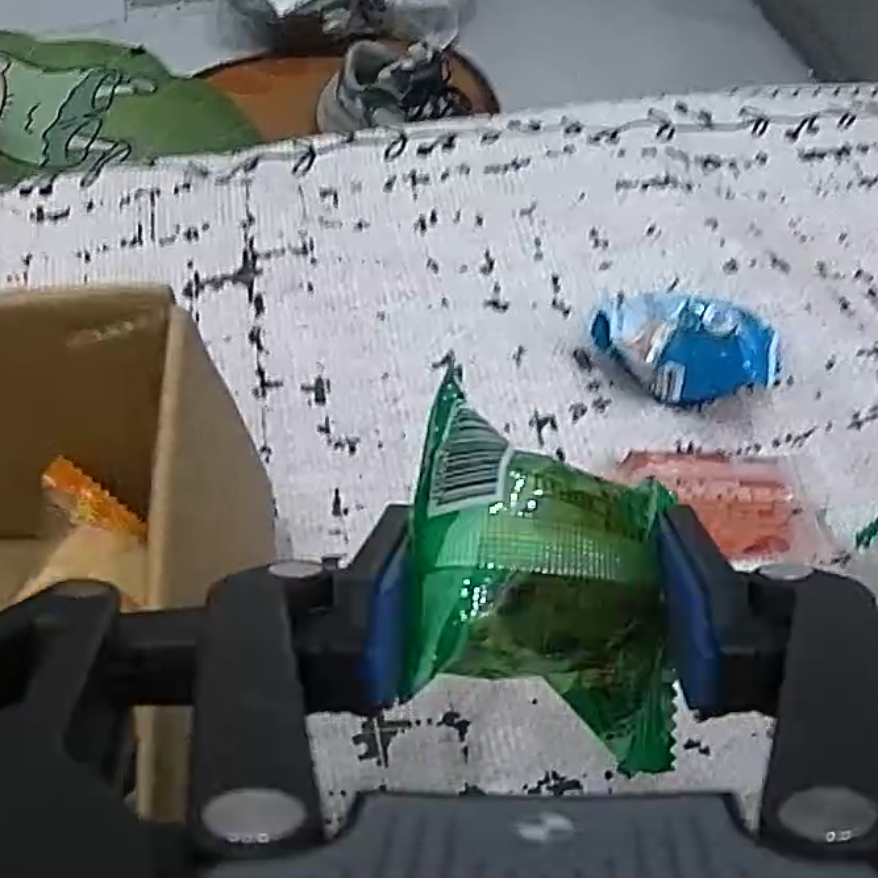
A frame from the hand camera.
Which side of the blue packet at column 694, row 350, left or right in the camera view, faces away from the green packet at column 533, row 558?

right

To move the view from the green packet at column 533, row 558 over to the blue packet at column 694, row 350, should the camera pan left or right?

right

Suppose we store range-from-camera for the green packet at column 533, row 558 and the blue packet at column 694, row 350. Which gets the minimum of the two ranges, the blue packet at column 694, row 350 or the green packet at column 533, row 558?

the green packet

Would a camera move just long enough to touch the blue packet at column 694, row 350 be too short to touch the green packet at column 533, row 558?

no

